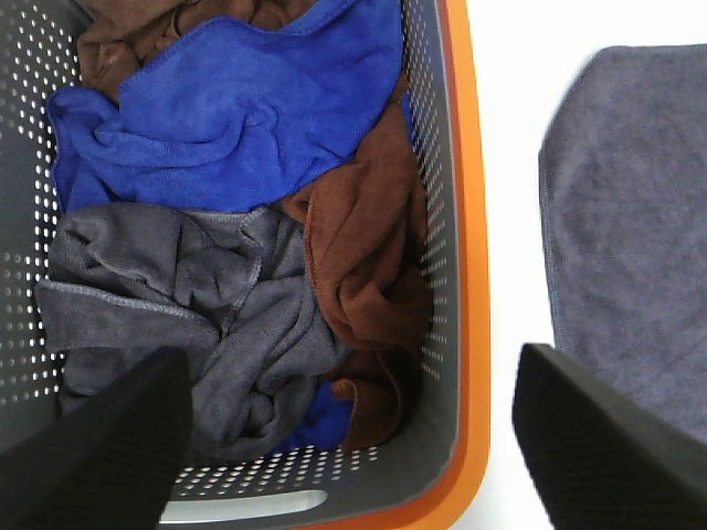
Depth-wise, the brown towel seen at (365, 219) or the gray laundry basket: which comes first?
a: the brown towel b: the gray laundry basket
b
